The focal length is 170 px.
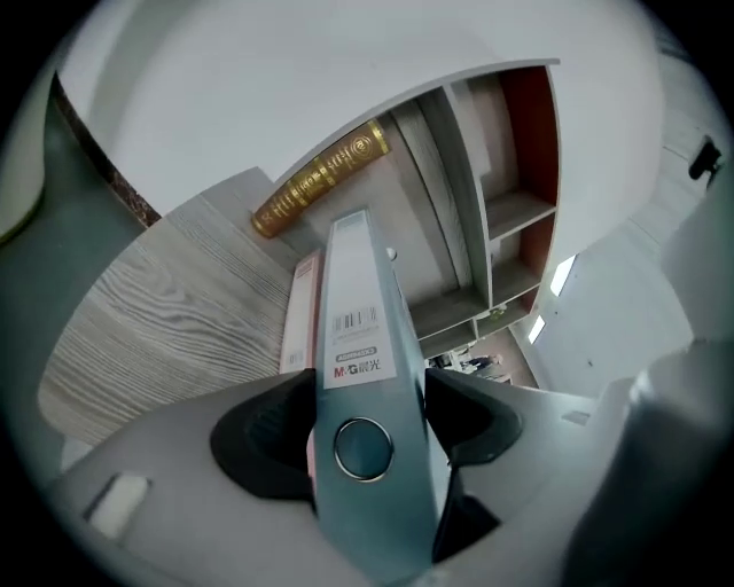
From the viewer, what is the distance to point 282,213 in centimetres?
21.6

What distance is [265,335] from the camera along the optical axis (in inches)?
7.10

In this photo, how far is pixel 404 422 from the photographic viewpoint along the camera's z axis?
0.213 feet

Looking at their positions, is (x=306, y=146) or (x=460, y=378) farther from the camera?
(x=306, y=146)

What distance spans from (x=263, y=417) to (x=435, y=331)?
0.623 m

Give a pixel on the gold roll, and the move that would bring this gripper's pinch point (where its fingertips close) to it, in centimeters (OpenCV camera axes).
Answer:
(322, 178), offset (-6.6, -19.2, 8.1)

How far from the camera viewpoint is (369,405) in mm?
73

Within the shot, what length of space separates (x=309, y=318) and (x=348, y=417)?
132mm

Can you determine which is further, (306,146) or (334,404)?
(306,146)

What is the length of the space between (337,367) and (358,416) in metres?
0.029

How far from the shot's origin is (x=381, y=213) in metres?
0.398

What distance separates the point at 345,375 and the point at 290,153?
396 mm

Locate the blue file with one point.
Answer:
(384, 494)

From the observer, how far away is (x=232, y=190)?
203 millimetres

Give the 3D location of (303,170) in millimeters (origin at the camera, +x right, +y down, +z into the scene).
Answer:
(-82, -149, 184)

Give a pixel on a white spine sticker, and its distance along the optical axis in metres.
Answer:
[357,334], 0.097 metres

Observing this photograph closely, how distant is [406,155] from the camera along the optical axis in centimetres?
30.1

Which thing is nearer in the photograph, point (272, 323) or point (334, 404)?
point (334, 404)

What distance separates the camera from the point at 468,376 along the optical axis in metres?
0.069

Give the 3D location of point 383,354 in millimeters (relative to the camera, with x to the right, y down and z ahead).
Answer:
(7, 34, 86)
